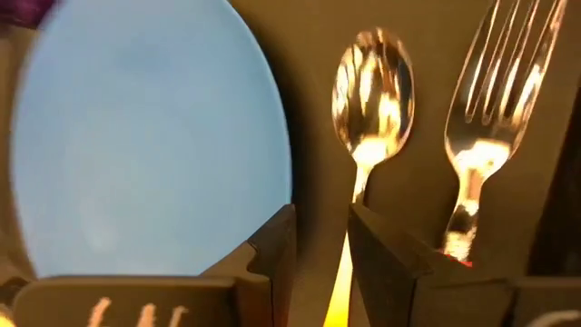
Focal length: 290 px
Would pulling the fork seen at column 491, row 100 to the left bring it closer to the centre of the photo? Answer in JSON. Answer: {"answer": "yes"}
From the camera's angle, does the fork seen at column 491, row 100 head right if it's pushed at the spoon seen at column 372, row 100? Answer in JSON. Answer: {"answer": "no"}
